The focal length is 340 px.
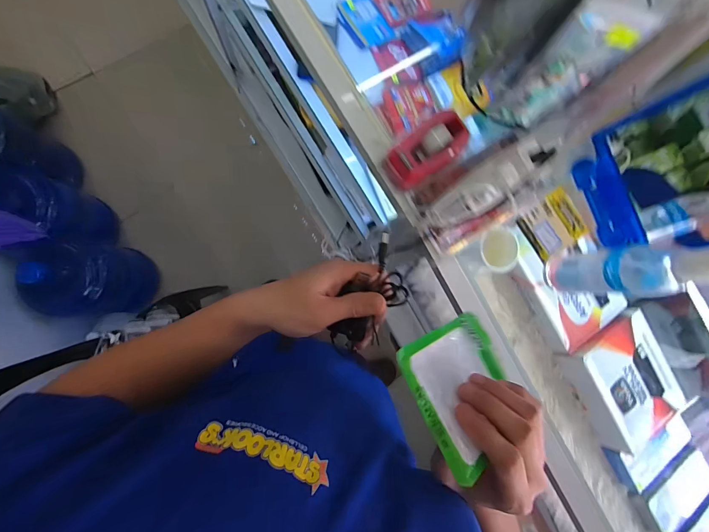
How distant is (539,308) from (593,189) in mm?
289

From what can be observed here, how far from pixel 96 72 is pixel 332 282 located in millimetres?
1807

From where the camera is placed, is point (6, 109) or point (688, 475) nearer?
point (688, 475)

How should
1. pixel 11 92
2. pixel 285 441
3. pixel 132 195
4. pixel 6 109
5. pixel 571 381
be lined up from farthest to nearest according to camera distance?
pixel 132 195 → pixel 11 92 → pixel 6 109 → pixel 571 381 → pixel 285 441

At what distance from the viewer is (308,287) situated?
0.302 m

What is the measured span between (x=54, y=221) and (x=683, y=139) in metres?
2.113

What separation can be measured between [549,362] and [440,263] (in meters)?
0.424

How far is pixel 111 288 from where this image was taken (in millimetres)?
1131

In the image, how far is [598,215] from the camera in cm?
43.7

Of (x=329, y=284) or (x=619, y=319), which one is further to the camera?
(x=619, y=319)

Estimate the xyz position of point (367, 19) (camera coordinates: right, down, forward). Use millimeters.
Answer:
(28, -515, 716)

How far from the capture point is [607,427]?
62.6cm

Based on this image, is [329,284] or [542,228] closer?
[329,284]

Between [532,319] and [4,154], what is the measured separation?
1576mm

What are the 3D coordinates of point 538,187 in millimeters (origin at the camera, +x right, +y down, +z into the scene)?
(235, -99, 424)

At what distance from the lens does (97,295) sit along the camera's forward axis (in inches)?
42.46

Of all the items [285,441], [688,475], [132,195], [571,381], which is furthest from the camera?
[132,195]

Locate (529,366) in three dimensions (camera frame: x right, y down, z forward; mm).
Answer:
(347, 200, 650)

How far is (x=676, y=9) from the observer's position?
0.232 m

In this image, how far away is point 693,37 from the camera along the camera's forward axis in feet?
0.939

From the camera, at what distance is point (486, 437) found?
24.0 cm

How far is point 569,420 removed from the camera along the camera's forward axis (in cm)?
64.7

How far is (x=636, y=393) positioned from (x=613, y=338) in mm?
108
